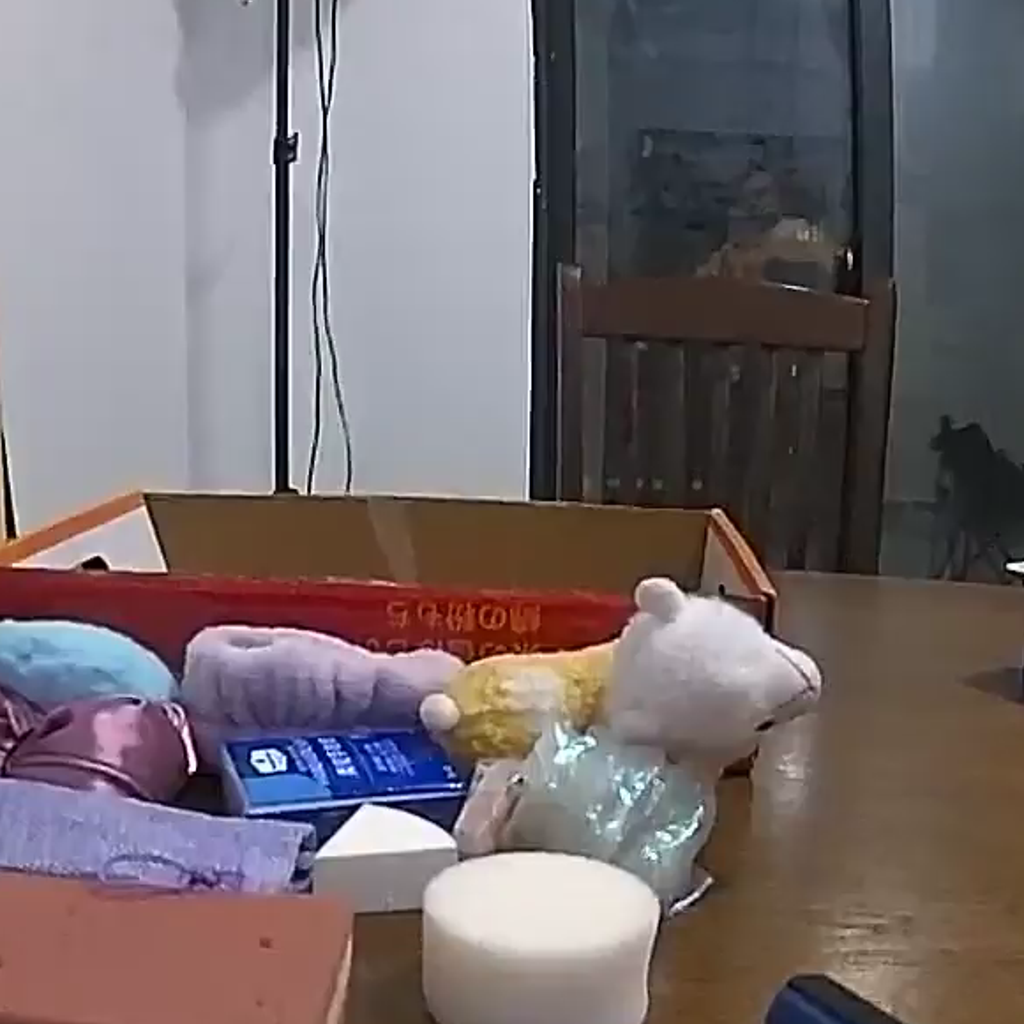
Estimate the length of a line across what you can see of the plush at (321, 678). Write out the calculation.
Real span ≈ 9.8 cm
Edge pixels: (180, 678), (452, 678)
Span in pixels = 452 − 180 = 272 px
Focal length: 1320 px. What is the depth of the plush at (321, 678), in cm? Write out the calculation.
Depth = focal length × real span ÷ span in pixels = 1320 × 9.8 ÷ 272 = 47.6 cm
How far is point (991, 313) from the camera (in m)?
2.090
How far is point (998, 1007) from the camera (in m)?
0.319
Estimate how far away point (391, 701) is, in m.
0.464
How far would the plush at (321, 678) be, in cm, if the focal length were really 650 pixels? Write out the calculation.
Depth = focal length × real span ÷ span in pixels = 650 × 9.8 ÷ 272 = 23.4 cm
